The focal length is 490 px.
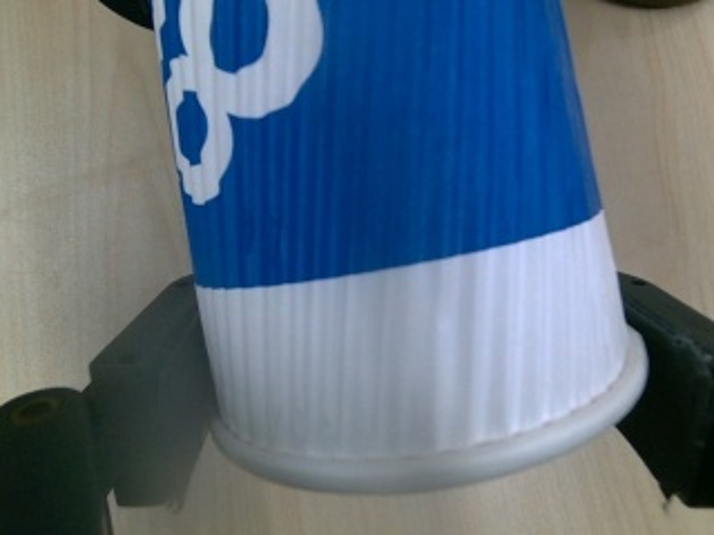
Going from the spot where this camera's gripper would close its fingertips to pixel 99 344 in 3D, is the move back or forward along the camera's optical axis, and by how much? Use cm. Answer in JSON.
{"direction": "forward", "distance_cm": 4.4}

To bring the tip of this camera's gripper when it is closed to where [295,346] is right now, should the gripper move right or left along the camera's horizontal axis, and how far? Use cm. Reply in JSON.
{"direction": "left", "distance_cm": 1.7}

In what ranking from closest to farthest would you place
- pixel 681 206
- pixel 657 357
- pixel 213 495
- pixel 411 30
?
pixel 411 30
pixel 657 357
pixel 213 495
pixel 681 206

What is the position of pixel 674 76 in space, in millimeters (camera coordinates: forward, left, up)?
(186, -123, 74)

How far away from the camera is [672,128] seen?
18.3 cm

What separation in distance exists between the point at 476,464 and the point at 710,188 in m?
0.180

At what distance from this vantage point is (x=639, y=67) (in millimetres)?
186

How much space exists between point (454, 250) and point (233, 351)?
3.1cm

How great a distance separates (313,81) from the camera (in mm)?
51

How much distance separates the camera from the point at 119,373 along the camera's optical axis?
0.064 metres

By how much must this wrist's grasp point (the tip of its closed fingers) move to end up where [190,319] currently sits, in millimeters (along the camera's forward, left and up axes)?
(-37, 35, -2)

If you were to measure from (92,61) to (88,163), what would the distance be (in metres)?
0.038

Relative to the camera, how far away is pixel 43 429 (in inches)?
2.31

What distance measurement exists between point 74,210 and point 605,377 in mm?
165

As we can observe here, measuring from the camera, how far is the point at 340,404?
58 millimetres

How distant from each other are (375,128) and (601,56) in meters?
0.176

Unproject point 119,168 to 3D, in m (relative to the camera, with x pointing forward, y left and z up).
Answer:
(0.165, 0.081, 0.034)

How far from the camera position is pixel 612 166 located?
0.179m

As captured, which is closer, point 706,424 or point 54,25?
point 706,424

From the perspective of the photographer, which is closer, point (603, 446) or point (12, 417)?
point (12, 417)

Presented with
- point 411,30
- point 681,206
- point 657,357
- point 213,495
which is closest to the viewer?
point 411,30

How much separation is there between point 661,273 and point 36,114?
22.7 centimetres

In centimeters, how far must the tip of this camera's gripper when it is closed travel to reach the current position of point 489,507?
9.3

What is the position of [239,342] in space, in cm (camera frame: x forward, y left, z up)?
(6.2, 1.5, -1.0)

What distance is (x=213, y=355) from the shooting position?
2.70 inches

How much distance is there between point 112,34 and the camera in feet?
0.564
